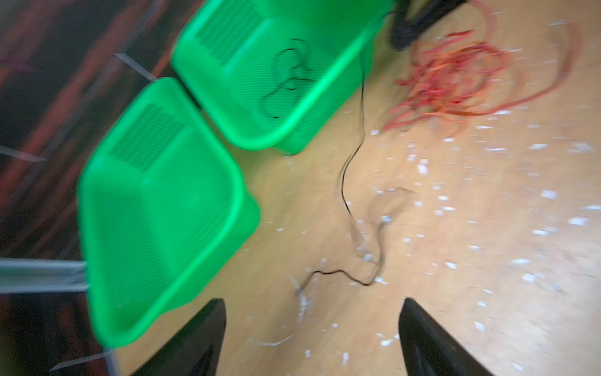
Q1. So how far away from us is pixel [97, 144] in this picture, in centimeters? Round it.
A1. ~42 centimeters

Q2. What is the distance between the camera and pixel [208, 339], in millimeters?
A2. ~81 millimeters

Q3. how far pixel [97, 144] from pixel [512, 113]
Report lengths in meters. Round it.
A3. ~0.68 meters

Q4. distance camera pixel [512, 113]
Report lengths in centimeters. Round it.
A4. ~24 centimeters

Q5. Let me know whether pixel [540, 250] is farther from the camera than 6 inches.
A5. yep

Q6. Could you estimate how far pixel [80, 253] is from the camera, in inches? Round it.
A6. ~20 inches

